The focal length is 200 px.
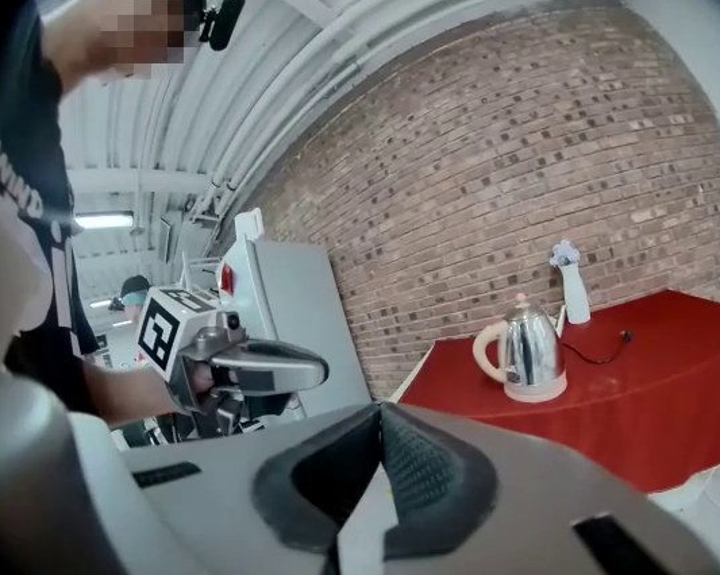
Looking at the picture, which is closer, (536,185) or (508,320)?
(508,320)

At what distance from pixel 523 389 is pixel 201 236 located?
138.74 inches

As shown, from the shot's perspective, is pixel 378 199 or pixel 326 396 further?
pixel 378 199

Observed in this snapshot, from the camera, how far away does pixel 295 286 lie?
108.3cm

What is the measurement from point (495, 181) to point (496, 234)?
0.820 feet

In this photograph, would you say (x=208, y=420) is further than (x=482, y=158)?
No

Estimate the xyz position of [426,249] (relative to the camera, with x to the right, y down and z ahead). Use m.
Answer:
(0.340, -0.204, 1.021)

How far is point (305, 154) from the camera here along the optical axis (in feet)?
4.89

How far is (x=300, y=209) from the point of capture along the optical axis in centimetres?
157.1

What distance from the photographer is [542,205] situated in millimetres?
667

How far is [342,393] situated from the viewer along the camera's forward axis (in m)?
1.11

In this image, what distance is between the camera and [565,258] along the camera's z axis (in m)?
0.56

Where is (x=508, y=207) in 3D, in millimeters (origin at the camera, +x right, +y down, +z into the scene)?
(657, -376, 760)

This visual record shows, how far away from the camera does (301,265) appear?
1162 millimetres

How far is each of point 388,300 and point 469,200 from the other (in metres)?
0.69

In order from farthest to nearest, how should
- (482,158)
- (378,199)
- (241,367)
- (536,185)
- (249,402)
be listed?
(378,199) > (482,158) > (536,185) > (249,402) > (241,367)

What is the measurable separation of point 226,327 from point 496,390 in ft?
1.94

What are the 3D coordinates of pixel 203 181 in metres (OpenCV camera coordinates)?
(-1.587, -1.087, 1.709)

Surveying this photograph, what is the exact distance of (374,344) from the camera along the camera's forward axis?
1.29 m

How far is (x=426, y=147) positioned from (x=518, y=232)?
2.102 feet

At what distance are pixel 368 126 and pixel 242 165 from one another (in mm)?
1192

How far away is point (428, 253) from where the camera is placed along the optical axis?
1015mm

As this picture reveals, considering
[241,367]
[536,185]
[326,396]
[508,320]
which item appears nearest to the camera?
[241,367]
